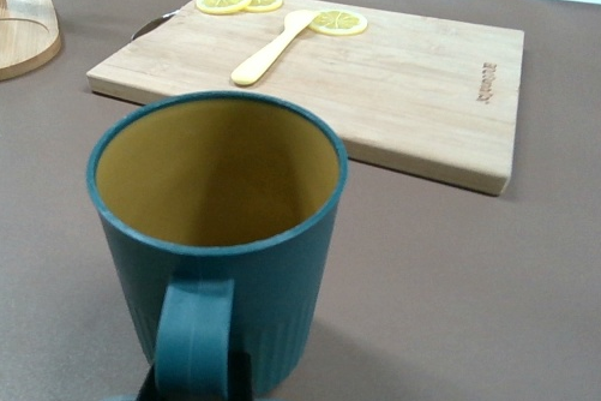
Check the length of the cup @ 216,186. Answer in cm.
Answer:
11.3 cm
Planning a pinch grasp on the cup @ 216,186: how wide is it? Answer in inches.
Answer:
2.8 in
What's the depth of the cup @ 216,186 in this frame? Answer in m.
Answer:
0.197 m
